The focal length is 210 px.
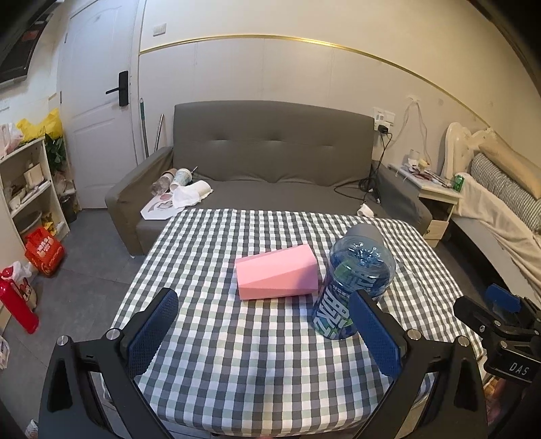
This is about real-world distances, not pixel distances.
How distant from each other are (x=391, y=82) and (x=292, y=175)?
3.080 ft

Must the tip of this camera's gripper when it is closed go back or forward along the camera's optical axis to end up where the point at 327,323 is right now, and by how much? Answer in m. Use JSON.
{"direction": "forward", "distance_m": 0.074}

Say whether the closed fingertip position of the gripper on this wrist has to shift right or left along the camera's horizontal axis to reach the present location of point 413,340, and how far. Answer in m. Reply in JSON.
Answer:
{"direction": "right", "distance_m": 0.059}

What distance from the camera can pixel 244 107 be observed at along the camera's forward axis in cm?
96.4

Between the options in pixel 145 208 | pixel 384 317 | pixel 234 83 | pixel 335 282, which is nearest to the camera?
pixel 384 317

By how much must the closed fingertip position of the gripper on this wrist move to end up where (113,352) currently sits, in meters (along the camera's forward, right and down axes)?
(-0.080, -0.054, 0.009)

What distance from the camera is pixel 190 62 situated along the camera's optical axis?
0.852m

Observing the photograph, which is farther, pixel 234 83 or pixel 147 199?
pixel 234 83

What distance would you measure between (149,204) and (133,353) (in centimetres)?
95.1

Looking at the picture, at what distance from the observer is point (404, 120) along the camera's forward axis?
1.003 m

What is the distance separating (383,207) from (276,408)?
3.516 feet

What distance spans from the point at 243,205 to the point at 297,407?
0.806m

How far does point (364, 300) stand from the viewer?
9.1 cm

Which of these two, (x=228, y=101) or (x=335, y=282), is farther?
(x=228, y=101)

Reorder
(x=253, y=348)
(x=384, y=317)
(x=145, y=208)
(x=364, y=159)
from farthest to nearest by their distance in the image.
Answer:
(x=364, y=159)
(x=145, y=208)
(x=253, y=348)
(x=384, y=317)

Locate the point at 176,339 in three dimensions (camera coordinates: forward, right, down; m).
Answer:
(0.202, -0.099, 0.125)

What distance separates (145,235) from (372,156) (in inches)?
49.48

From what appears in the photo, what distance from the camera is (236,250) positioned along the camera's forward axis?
1.114ft

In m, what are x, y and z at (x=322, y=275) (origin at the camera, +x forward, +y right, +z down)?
(0.302, 0.091, 0.067)

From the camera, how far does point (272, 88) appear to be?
0.971 m

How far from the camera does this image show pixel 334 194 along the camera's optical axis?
1.032 m

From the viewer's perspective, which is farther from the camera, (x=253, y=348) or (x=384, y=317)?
(x=253, y=348)

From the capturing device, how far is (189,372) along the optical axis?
17.0cm

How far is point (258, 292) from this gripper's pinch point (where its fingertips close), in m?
0.116

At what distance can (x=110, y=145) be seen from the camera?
1.113 m

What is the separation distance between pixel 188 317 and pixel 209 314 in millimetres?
28

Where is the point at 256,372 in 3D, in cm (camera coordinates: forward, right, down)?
(17.9, -0.6, 14.7)
